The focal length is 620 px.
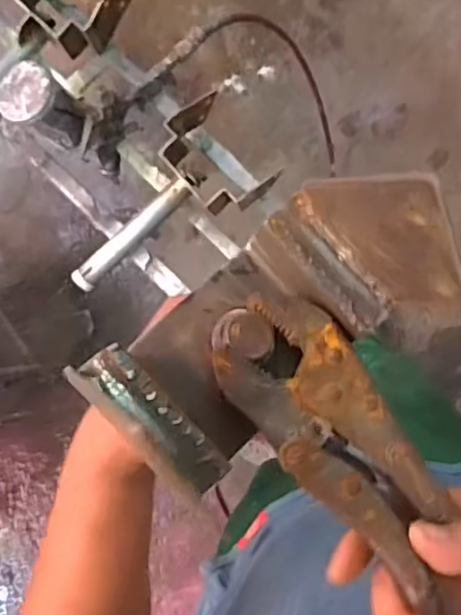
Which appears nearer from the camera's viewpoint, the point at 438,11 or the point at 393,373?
the point at 393,373

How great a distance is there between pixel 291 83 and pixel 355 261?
4.254 ft

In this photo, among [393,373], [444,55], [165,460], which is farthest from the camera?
[444,55]

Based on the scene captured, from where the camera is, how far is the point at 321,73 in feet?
4.95

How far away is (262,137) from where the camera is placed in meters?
1.51

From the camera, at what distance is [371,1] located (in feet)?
5.13

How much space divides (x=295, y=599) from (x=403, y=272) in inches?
9.56

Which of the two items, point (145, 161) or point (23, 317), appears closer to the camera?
point (145, 161)

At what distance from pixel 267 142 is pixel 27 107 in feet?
2.60

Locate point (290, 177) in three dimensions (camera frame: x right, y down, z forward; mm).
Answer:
(148, -312, 1507)

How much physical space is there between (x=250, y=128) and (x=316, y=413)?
1.33 metres

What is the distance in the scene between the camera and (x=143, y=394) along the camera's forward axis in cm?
26.6

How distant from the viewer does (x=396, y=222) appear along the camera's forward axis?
25.6 centimetres

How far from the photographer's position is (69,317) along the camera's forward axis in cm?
160.0

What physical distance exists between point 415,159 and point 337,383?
1.31 meters

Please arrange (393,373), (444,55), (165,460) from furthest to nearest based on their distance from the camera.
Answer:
(444,55)
(393,373)
(165,460)

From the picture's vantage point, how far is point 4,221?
156.9cm

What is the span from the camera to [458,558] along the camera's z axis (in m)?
0.26

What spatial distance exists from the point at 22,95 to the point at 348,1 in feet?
3.39

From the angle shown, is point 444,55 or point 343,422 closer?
point 343,422

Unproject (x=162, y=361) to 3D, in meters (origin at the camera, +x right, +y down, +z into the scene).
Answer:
(-0.033, 0.027, 0.306)

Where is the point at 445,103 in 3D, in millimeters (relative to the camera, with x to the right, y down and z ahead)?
(523, -493, 1494)

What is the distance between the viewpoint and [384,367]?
0.91 metres
